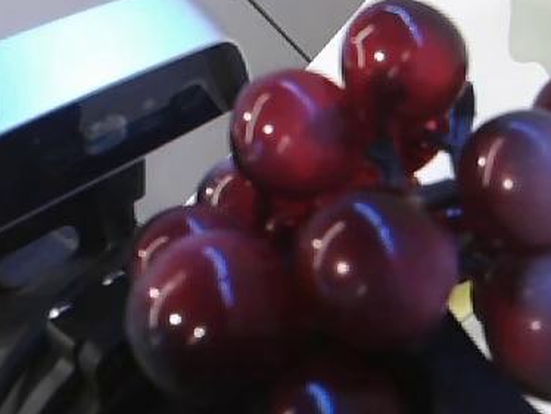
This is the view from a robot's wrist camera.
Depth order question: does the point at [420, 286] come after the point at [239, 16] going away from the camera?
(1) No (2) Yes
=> (1) No
